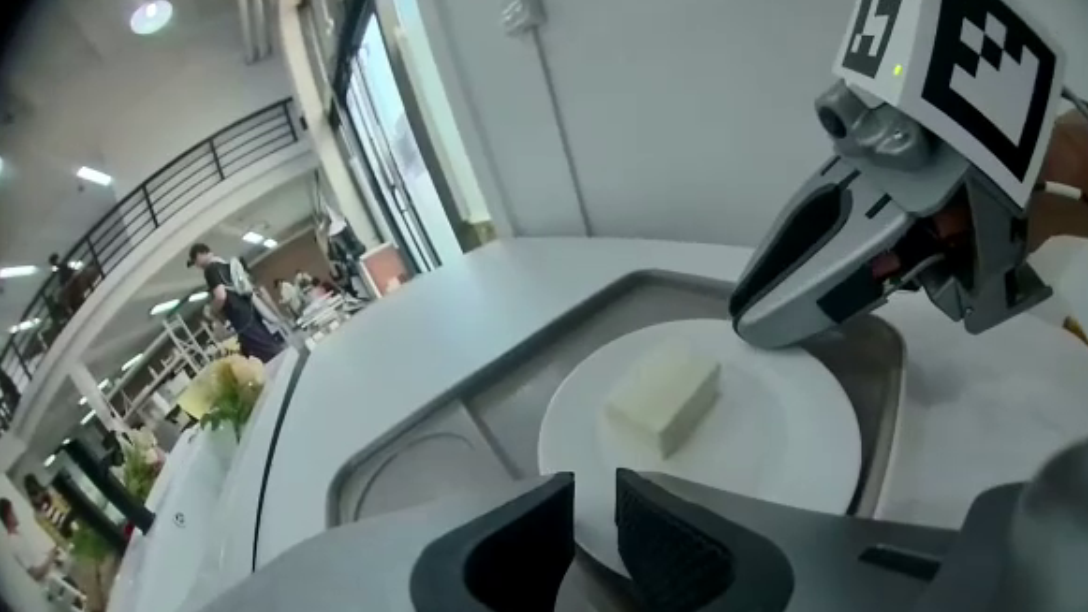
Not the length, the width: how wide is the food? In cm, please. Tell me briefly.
Best guess: 4 cm.

